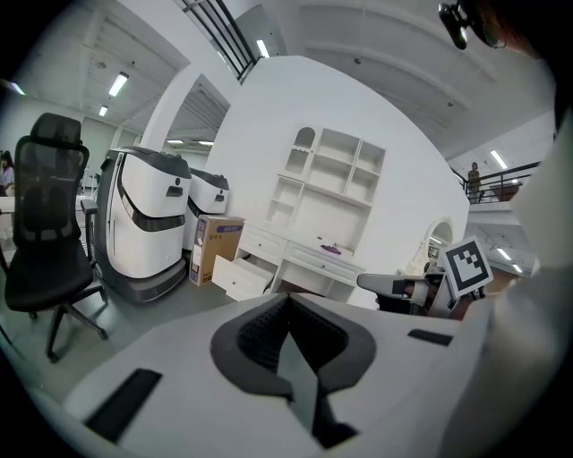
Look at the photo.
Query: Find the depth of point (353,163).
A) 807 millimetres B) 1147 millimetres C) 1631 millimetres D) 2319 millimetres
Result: B
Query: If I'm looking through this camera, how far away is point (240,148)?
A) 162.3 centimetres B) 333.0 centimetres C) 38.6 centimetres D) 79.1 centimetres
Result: A
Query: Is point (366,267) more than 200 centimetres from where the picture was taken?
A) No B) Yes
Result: A
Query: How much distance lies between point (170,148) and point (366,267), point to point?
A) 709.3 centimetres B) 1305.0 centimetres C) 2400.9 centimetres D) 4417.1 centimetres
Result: A
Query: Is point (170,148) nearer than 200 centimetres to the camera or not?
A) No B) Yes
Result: A
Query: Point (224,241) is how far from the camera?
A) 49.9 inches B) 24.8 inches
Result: A
